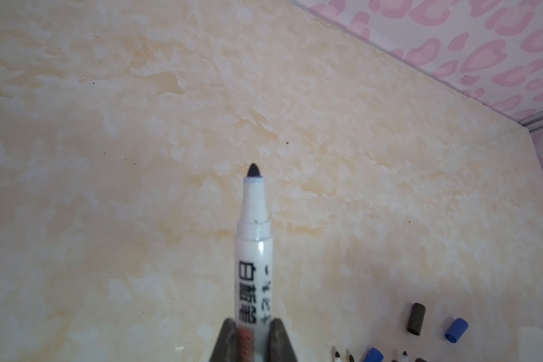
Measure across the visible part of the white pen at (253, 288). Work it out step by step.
Real span ≈ 1.2 cm
Edges: (234, 288), (270, 288)
Span in the image = 270 - 234 = 36 px
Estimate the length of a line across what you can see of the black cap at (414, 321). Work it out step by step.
Real span ≈ 3.6 cm
Edges: (412, 333), (419, 303)
Span in the image = sqrt((419 - 412)^2 + (333 - 303)^2) = 31 px
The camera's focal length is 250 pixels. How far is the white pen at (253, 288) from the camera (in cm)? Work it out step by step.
Distance = focal length * real span / span in the image = 250 * 1.2 / 36 = 8.3 cm
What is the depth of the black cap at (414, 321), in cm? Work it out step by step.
Distance = focal length * real span / span in the image = 250 * 3.6 / 31 = 29.0 cm
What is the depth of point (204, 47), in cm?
31.3
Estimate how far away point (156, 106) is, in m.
0.266
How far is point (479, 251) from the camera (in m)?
0.406
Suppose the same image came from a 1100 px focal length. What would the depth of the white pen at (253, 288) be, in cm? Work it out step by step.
Distance = focal length * real span / span in the image = 1100 * 1.2 / 36 = 36.7 cm
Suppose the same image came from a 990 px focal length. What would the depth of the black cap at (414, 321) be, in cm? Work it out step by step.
Distance = focal length * real span / span in the image = 990 * 3.6 / 31 = 115.0 cm
